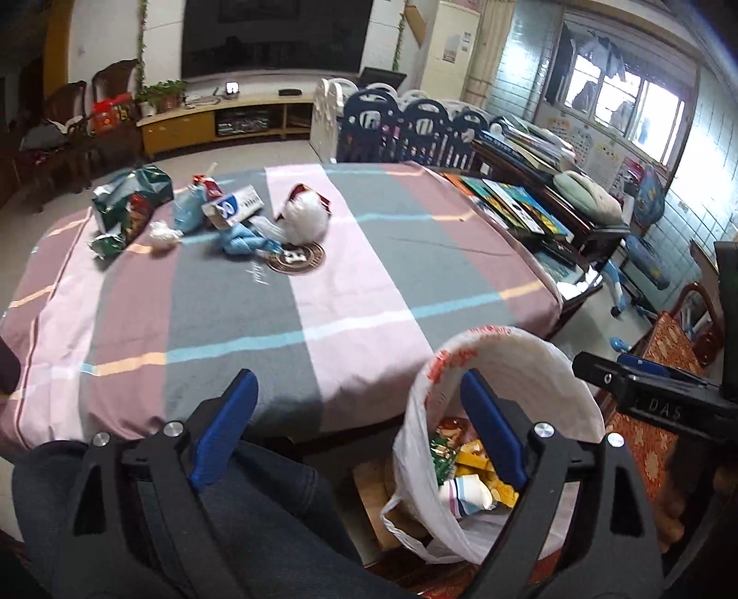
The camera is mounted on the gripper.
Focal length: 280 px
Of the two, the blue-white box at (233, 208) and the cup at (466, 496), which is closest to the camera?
The cup
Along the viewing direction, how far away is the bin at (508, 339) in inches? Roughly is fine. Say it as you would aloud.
Thirteen inches
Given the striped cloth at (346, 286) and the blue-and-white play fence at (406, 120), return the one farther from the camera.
The blue-and-white play fence
